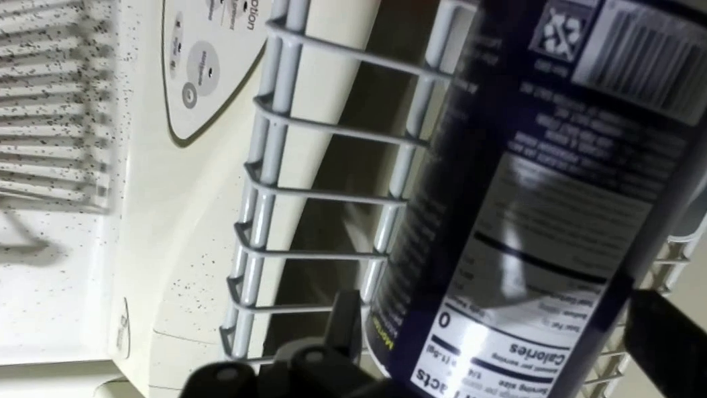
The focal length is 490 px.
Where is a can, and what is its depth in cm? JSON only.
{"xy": [604, 86], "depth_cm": 11.6}
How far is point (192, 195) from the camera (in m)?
0.38
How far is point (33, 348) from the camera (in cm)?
46.4
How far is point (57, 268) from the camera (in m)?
0.44
